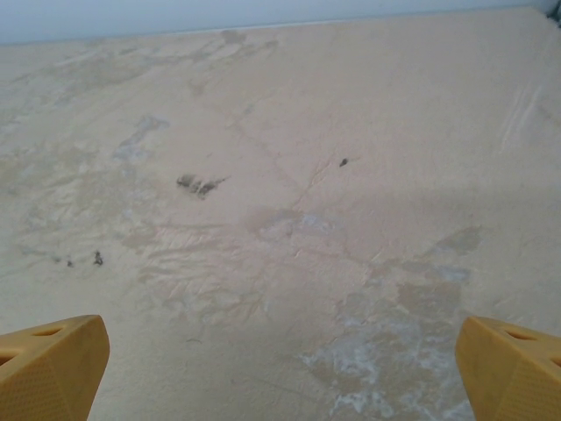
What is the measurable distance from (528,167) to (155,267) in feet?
0.773

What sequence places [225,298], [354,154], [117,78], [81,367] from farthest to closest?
[117,78] > [354,154] > [225,298] > [81,367]

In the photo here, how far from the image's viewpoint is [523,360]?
0.231 feet

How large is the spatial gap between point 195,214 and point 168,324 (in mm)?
71

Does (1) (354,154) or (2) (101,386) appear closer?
(2) (101,386)

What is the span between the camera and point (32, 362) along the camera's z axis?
69mm

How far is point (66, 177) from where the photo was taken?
0.813 feet

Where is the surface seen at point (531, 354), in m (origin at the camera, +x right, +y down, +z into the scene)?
(0.052, 0.030, 0.070)

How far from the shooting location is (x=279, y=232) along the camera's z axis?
19.7cm

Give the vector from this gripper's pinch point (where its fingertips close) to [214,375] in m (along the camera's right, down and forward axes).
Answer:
(-0.030, 0.036, 0.054)

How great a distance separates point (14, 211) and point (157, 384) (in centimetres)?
16.7

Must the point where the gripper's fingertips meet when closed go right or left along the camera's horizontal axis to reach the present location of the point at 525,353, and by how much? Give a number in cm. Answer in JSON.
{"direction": "right", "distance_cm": 5.0}

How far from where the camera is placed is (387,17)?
1.298 feet

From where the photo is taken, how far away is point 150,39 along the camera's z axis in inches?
16.14

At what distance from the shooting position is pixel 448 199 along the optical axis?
0.203 metres

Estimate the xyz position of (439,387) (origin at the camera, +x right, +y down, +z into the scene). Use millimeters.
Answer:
(64, 72, 137)

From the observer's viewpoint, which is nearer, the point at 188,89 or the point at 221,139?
the point at 221,139

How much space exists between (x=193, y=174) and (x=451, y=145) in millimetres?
181

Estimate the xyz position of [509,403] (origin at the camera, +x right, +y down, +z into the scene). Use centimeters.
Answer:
(5.0, 4.3, 7.5)

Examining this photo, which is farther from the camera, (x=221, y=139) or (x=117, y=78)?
(x=117, y=78)

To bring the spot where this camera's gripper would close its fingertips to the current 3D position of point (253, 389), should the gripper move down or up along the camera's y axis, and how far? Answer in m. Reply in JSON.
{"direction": "down", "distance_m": 0.040}

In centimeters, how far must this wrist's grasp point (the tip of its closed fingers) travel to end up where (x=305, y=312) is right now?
7.2

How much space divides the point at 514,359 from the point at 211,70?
34.0cm

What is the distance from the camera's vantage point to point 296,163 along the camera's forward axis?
237mm

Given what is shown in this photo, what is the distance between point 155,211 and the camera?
0.217 m

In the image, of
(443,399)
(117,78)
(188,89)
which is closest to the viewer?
(443,399)

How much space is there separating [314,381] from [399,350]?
0.039 meters
